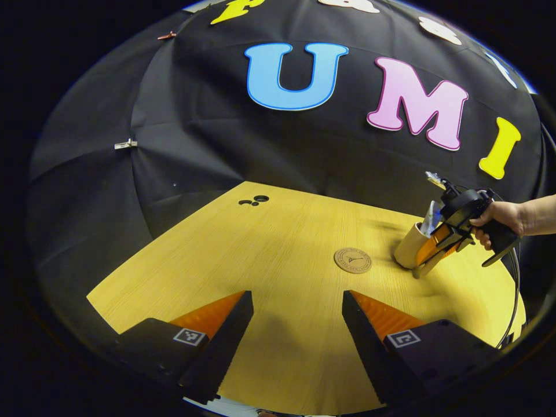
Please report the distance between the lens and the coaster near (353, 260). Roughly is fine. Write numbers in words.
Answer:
Three hundred seventy-seven millimetres.
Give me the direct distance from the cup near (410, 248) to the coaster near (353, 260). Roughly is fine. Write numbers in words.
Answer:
One hundred forty-one millimetres.
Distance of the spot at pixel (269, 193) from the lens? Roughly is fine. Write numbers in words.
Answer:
Six hundred eighty-six millimetres.
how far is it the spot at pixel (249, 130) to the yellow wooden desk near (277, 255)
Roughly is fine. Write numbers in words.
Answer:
Four hundred ninety-four millimetres.
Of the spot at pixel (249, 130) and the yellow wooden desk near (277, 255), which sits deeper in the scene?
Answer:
The spot at pixel (249, 130).
